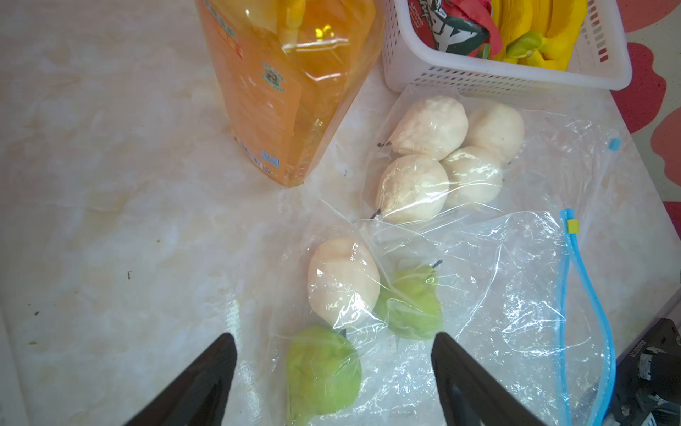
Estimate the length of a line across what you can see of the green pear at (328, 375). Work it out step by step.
Physical size ~ 6.5 cm
Opposite edges: (286, 376), (361, 375)
Size in the image = sqrt((361 - 286)**2 + (376 - 375)**2) = 75 px
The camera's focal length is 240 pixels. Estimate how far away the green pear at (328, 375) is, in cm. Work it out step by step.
Depth = focal length * physical size / size in the image = 240 * 6.5 / 75 = 20.8 cm
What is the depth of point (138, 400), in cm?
21.2
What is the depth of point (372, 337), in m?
0.274
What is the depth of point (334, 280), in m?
0.211
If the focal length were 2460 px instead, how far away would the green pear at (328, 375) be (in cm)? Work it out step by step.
Depth = focal length * physical size / size in the image = 2460 * 6.5 / 75 = 213.2 cm
